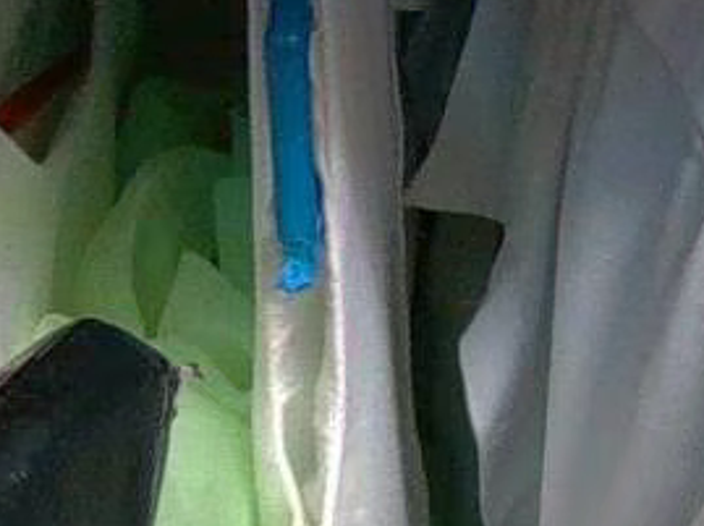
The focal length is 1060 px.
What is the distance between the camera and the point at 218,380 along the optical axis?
0.857 ft

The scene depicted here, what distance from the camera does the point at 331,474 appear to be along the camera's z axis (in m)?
0.227

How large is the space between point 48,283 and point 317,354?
0.234ft

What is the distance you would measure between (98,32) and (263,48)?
0.494ft

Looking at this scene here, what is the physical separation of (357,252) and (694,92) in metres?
0.075

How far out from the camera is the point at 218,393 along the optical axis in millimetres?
258

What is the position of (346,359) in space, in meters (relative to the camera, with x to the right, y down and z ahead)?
(-0.001, 0.020, 0.222)

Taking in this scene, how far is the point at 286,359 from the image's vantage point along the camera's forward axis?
0.230 metres

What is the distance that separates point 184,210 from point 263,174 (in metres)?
0.125

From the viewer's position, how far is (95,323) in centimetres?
9.9

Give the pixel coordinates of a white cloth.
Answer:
(692, 506)

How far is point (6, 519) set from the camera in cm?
6.8

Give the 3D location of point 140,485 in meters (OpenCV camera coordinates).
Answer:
(-0.018, 0.019, 0.092)

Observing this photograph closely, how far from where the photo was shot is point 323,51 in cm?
19.5

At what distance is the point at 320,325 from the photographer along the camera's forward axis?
22.4 cm
